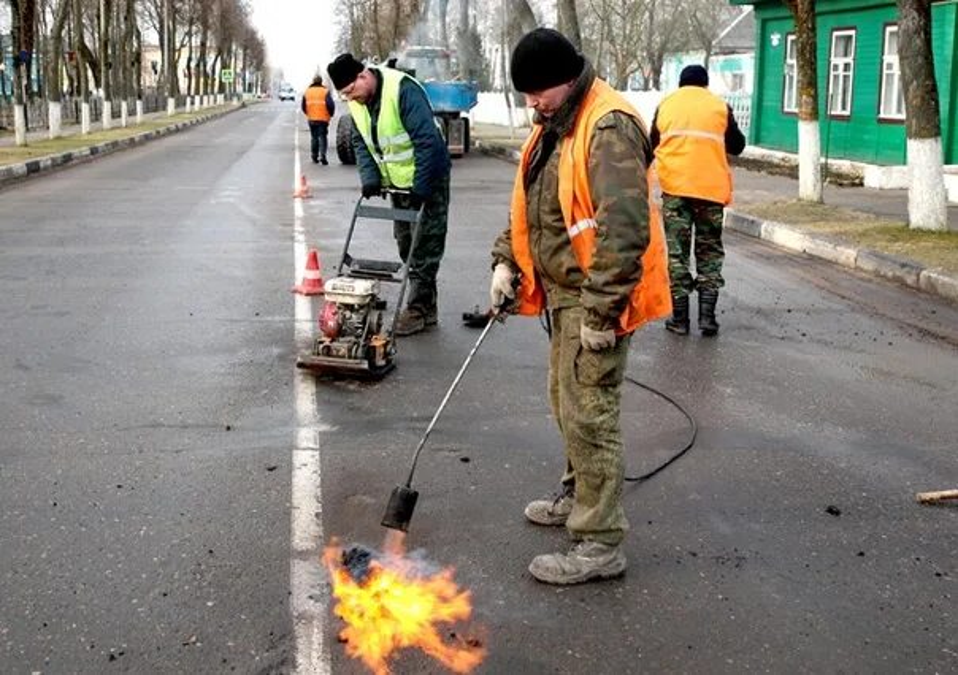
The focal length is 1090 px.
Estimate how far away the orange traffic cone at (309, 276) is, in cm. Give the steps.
Endpoints: (316, 250), (299, 294)
Physical span: about 37.6 cm
Span in the image = sqrt((316 - 299)^2 + (294 - 250)^2) = 47 px
Depth = focal length * physical span / span in the image = 1090 * 37.6 / 47 = 872.0 cm
